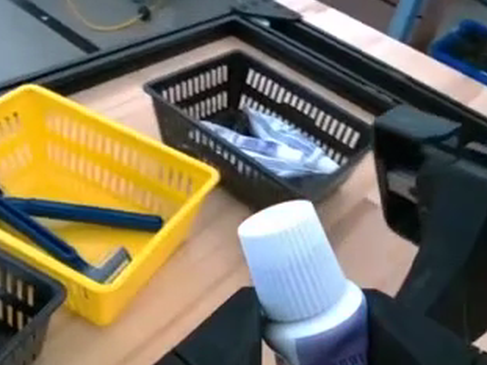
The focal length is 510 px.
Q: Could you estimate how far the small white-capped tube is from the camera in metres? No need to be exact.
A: 0.09 meters
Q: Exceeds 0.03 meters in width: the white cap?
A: no
